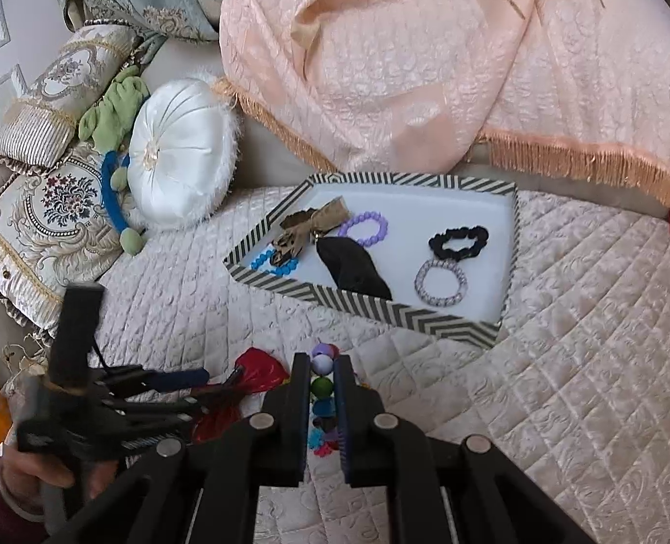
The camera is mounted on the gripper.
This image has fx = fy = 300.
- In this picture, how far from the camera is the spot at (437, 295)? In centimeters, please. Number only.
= 27.9
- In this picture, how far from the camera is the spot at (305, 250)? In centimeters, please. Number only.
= 39.5
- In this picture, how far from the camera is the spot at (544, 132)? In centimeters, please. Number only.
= 28.9
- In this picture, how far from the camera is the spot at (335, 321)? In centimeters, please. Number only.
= 30.0
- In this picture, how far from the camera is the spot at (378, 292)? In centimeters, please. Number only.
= 27.3
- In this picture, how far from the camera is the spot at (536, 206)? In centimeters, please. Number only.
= 33.8
